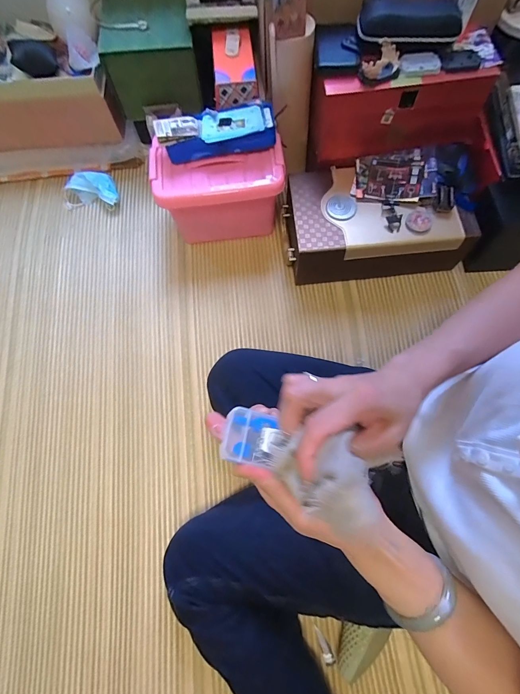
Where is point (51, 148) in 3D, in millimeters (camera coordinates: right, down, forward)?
(-523, -494, 850)

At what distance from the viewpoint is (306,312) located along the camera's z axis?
0.694 meters

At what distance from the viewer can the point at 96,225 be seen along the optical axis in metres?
0.793

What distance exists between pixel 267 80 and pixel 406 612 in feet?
2.849

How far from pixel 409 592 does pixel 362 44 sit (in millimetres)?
773

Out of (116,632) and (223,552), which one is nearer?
(223,552)

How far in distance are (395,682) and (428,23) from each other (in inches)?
41.84

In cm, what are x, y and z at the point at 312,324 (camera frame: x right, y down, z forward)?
(11.4, -4.5, 68.9)

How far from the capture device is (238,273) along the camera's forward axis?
73.6cm

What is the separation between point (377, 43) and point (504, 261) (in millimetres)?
464

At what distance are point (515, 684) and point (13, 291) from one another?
0.973m

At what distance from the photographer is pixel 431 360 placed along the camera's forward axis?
0.294 m

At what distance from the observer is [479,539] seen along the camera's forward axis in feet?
0.761

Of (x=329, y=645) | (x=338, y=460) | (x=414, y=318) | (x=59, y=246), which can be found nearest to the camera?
(x=338, y=460)

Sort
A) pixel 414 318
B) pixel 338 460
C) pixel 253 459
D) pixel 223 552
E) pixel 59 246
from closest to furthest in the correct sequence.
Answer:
pixel 338 460 → pixel 253 459 → pixel 223 552 → pixel 414 318 → pixel 59 246

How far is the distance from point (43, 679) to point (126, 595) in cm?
16.5

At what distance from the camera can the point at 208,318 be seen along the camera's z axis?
2.313ft

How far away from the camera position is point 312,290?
71.1cm

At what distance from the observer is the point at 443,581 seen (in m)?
0.261

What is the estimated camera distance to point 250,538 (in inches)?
18.40

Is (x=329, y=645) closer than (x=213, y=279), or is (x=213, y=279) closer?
(x=329, y=645)

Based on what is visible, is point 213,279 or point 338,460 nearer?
point 338,460

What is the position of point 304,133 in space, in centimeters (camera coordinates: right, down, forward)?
(9.2, -43.5, 69.2)
